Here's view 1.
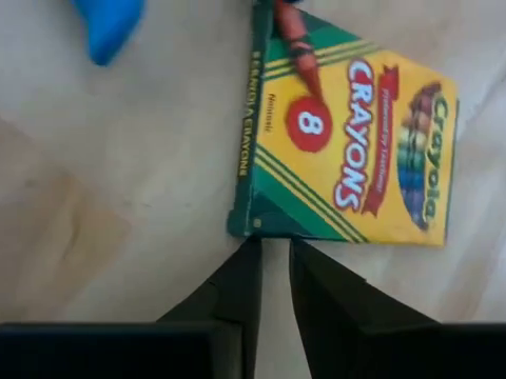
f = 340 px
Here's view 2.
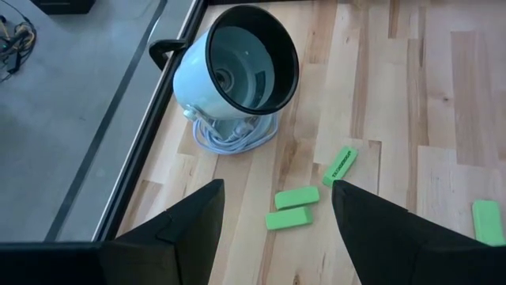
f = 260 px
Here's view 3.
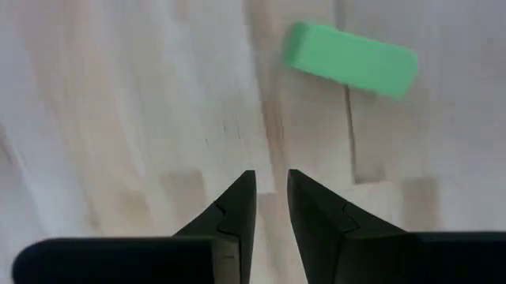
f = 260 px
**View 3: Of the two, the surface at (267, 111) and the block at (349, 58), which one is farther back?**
surface at (267, 111)

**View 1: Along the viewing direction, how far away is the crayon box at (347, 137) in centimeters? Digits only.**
10.9

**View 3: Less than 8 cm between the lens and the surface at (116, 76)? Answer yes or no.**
No

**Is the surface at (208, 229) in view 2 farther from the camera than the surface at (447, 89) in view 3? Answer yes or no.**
No

